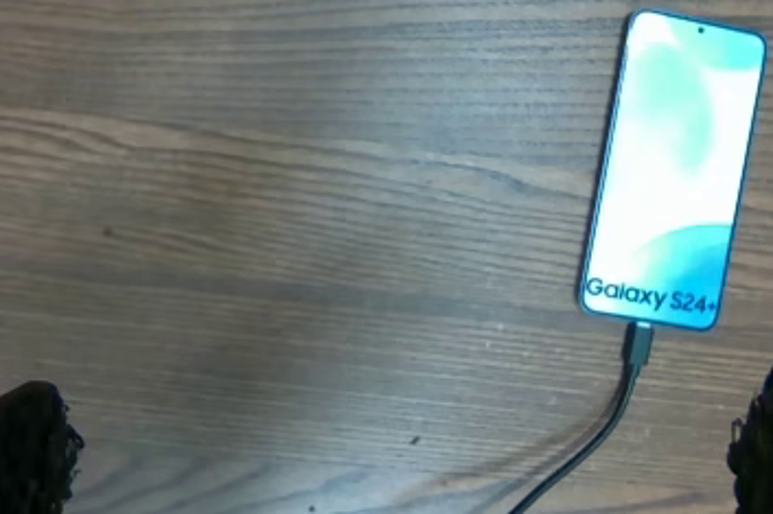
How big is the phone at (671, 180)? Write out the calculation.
Actual size ~ 15.6 cm
Edge pixels: (646, 320), (700, 20)
Apparent size = sqrt((700 - 646)**2 + (320 - 20)**2) = 305 px
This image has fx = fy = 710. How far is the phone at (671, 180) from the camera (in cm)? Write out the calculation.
Depth = focal length * actual size / apparent size = 710 * 15.6 / 305 = 36.3 cm
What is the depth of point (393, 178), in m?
0.358
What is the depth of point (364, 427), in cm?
35.8
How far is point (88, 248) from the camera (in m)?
0.343
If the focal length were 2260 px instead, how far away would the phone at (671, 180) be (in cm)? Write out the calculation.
Depth = focal length * actual size / apparent size = 2260 * 15.6 / 305 = 115.6 cm
